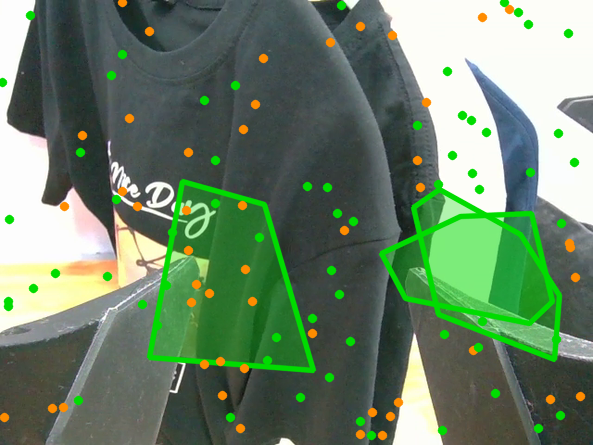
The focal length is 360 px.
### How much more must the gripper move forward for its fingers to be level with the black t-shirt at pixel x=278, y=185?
66 mm.

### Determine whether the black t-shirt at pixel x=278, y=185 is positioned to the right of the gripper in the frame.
No.

